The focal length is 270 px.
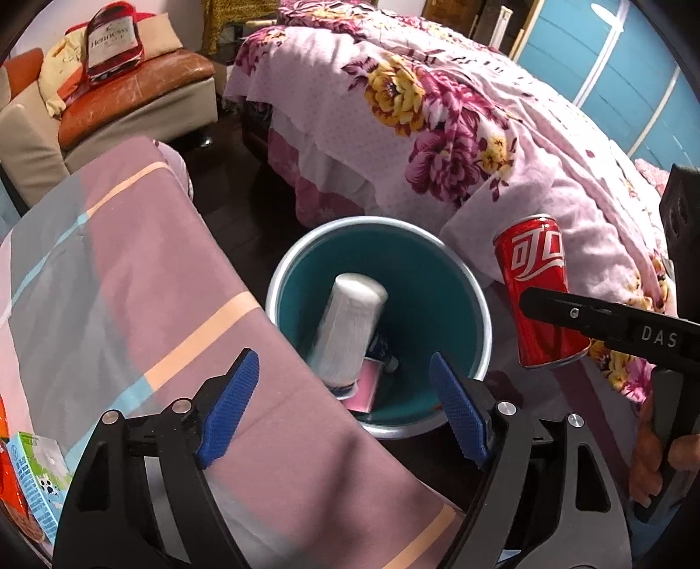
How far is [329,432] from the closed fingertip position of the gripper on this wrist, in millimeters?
58

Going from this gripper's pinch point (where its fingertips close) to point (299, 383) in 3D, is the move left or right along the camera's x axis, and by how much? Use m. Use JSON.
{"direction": "left", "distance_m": 0.027}

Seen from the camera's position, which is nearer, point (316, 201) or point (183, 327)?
point (183, 327)

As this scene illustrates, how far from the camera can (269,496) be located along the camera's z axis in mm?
120

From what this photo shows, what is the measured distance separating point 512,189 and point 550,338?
18.9 centimetres

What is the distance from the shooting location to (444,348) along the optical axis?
33.3 cm

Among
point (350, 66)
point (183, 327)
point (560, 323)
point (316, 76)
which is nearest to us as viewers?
point (560, 323)

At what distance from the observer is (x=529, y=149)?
23.2cm

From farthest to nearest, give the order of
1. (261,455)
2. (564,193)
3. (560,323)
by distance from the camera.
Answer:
(564,193) → (261,455) → (560,323)

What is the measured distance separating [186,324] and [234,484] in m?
0.110

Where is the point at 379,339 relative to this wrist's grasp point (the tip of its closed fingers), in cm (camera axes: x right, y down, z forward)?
(6.0, 5.4, 29.7)

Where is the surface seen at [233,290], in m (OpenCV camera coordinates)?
(-0.077, 0.004, 0.180)

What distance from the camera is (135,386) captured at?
5.21 inches

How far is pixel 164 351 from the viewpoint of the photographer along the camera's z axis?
14.9 cm

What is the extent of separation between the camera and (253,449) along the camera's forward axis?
133 mm

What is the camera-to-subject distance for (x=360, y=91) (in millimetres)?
317

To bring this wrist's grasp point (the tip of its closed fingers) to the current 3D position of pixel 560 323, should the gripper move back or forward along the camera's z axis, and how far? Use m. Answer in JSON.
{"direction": "back", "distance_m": 0.022}

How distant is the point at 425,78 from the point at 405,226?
21.5 cm

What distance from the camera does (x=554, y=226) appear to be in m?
0.131

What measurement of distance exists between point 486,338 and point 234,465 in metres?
0.256

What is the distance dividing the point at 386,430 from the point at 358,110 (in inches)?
15.93

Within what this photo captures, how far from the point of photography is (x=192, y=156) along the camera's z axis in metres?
0.962

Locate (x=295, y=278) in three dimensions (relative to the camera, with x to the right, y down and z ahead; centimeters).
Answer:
(-4.9, -0.7, 27.9)

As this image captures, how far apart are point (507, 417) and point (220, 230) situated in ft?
3.033

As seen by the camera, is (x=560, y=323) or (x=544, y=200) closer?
(x=560, y=323)

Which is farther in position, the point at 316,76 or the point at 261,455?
the point at 316,76

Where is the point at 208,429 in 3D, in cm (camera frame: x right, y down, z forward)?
(-4.0, 4.3, 6.4)
